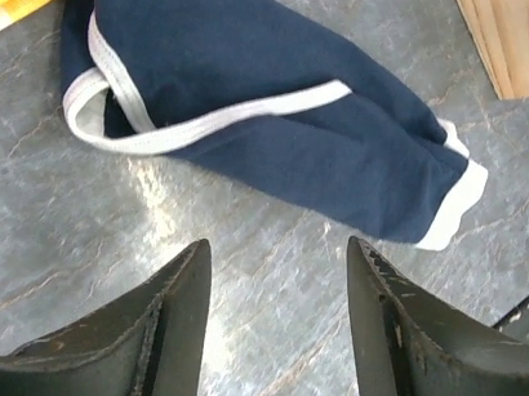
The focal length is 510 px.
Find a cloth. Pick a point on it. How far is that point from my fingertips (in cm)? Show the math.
Where the fingertips would meet: at (277, 251), depth ≈ 14.9 cm
Cloth: at (189, 66), depth ≈ 21.6 cm
Ahead = object depth - fingertip depth = 21.6 - 14.9 = 6.7 cm
Right of the fingertips ≈ -3.9 cm
Down from the fingertips ≈ -7.0 cm
Straight-line distance = sqrt(ahead^2 + right^2 + down^2) = sqrt(6.7^2 + (-3.9)^2 + (-7.0)^2) = 10.4 cm
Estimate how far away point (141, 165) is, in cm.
22.1
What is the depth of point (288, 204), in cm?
26.2
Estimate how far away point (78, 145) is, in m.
0.207
